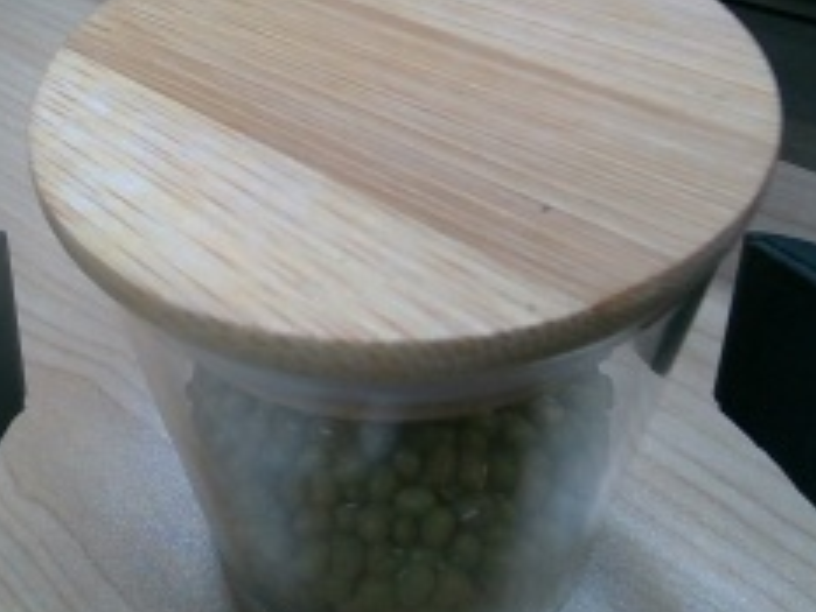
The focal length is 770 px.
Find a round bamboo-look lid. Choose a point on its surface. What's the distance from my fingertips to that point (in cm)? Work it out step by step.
Where the fingertips would meet: at (363, 255), depth ≈ 11.2 cm
Round bamboo-look lid: at (404, 127), depth ≈ 10.1 cm
Forward = object depth − fingertip depth = 10.1 − 11.2 = -1.1 cm
Right of the fingertips ≈ 0.5 cm
Down from the fingertips ≈ -1.8 cm
Total distance = √(forward² + right² + down²) = √((-1.1)² + 0.5² + (-1.8)²) = 2.2 cm
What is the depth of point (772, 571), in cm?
15.3
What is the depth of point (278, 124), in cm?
10.4
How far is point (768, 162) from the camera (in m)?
0.089
